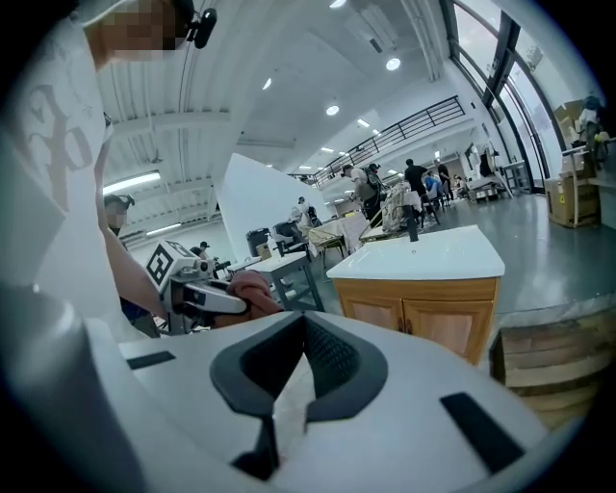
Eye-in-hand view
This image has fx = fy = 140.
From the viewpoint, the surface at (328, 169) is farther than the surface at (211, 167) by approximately 3.88 m.
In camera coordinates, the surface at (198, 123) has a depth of 1.27 m.
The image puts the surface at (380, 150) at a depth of 5.01 m.
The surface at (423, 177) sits 2.83 m from the camera.
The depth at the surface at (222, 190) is 2.98 m.
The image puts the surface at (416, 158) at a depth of 4.14 m.
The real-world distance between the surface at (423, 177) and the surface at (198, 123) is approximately 4.49 m.
